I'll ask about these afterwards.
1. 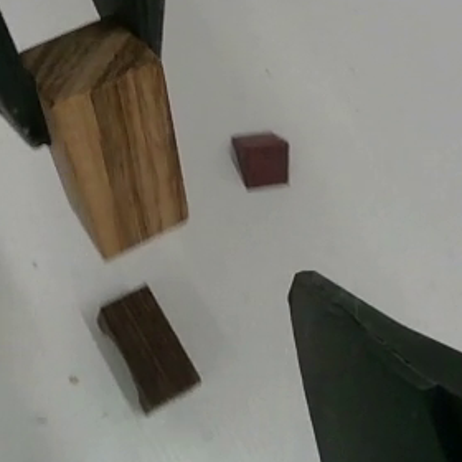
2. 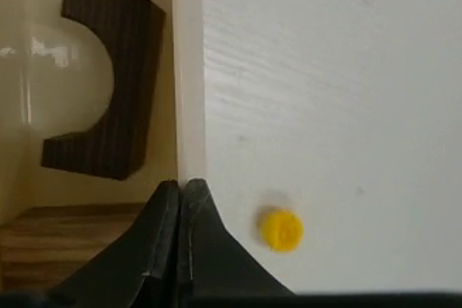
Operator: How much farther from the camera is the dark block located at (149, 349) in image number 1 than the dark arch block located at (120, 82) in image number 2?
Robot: 15.7 centimeters.
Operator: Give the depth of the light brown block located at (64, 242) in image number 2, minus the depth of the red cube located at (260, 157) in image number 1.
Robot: -24.3 centimeters.
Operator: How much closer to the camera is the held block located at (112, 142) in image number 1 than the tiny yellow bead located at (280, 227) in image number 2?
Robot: 8.2 centimeters.
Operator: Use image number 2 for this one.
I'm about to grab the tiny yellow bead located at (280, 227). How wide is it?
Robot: Around 2.0 centimeters.
